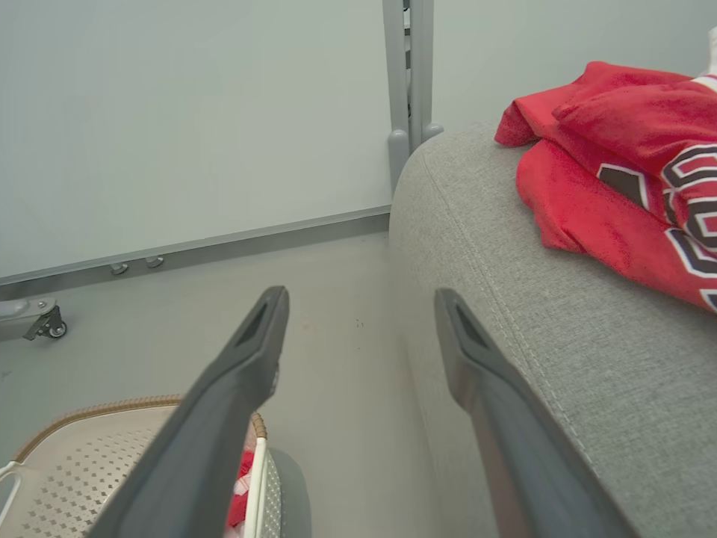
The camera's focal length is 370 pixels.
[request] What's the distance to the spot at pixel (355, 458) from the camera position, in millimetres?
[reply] 471
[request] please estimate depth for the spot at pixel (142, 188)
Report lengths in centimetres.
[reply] 66.8
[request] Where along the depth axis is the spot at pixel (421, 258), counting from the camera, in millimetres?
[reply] 327
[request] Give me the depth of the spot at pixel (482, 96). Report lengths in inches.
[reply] 25.3
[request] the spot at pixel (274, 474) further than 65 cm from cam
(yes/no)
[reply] no
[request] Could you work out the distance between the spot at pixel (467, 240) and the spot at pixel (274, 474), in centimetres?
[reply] 30.8
